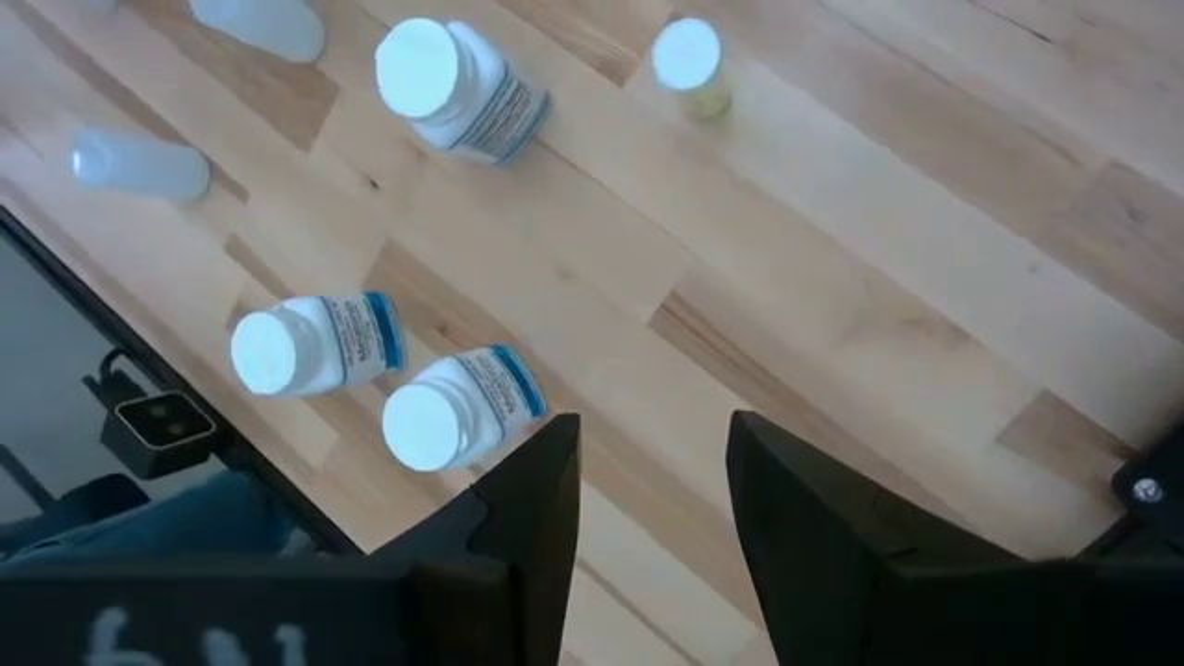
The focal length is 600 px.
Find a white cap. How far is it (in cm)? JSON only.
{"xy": [689, 49], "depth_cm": 22.9}
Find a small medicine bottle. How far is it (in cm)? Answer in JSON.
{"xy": [454, 89], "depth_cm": 23.8}
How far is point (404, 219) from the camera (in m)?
0.346
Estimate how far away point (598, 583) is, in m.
0.337
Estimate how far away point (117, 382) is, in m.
0.395
